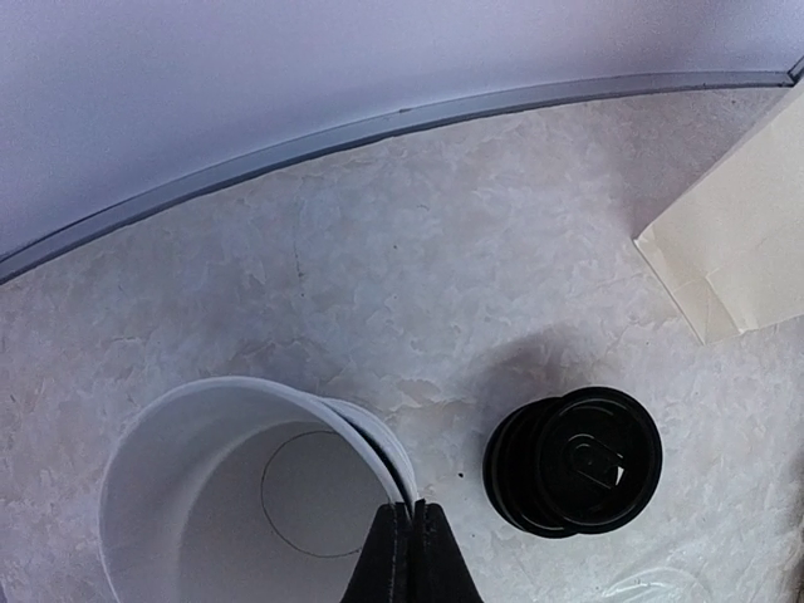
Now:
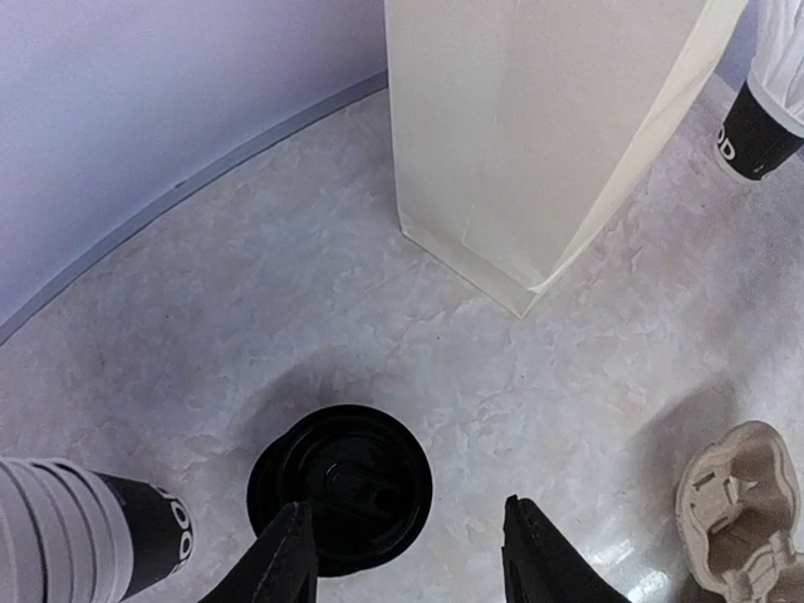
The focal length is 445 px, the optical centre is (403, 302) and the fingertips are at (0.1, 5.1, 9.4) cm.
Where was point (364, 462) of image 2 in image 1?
[605, 439]
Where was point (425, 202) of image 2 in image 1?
[688, 233]
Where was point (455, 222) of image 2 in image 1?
[713, 259]
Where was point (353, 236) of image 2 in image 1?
[593, 230]
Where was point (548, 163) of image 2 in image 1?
out of view
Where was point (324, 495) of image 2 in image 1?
[564, 460]
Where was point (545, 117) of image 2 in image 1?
out of view
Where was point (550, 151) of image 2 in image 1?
out of view
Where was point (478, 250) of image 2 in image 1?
[716, 287]
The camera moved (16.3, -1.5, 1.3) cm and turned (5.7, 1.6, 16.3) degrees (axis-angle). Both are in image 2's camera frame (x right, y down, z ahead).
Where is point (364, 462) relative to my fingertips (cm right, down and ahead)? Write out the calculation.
In image 1: (605, 439)
Lens distortion: too large to triangulate
Depth by eye ≈ 23.2 cm
Right of the camera ≈ -2.1 cm
Down from the camera ≈ 8.8 cm
From the fingertips = (right, down, depth) - fingertips = (-2.1, 8.8, 23.2) - (0.1, 5.1, 9.4) = (-2.2, 3.7, 13.8) cm
Between the fingers? no
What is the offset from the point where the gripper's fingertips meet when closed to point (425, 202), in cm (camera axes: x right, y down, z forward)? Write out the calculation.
In image 1: (688, 233)
Lens distortion: too large to triangulate
Depth by eye ≈ 26.5 cm
Right of the camera = (x - centre x) × depth / focal length = (425 - 403) × 26.5 / 445 = 1.3 cm
Down from the camera = (y - centre y) × depth / focal length = (202 - 302) × 26.5 / 445 = -6.0 cm
From the fingertips = (right, down, depth) - fingertips = (1.3, -6.0, 26.5) - (0.1, 5.1, 9.4) = (1.2, -11.1, 17.1) cm
Between the fingers? no
